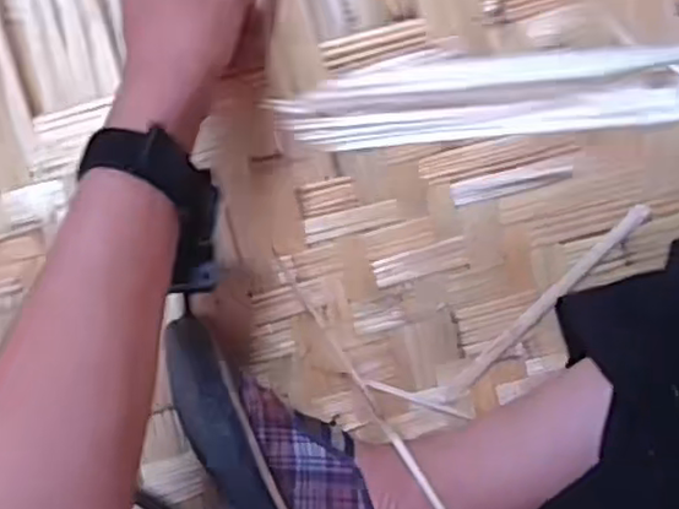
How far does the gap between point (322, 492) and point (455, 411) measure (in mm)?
110

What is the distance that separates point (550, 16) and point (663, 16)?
0.069 m

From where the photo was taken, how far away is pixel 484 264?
0.539 m

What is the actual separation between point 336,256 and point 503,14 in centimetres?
18.7

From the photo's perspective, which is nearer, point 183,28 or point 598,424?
point 183,28

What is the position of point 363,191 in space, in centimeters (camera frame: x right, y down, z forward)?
(1.6, -4.1, 52.6)

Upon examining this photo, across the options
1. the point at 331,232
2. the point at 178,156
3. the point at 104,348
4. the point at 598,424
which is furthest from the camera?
the point at 331,232

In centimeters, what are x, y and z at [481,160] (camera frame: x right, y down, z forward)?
(9.2, -6.1, 52.6)

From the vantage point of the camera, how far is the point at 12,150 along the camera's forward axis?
1.696 feet

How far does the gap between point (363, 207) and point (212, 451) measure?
0.610 ft

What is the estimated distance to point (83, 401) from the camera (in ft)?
1.057

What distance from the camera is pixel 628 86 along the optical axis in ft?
0.924

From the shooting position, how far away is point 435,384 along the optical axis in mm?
548

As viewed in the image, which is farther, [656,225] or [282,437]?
[656,225]

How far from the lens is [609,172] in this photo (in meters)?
0.531

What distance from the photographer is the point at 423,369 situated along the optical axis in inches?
21.42

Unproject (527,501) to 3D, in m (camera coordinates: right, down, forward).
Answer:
(0.117, 0.153, 0.491)

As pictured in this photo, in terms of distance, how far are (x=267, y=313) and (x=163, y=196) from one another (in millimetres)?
175

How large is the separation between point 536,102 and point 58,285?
0.683 feet

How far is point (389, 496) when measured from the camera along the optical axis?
1.651 feet

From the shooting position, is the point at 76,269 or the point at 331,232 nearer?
the point at 76,269

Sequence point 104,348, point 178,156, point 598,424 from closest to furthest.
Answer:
1. point 104,348
2. point 178,156
3. point 598,424

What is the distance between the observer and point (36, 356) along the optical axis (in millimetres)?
322
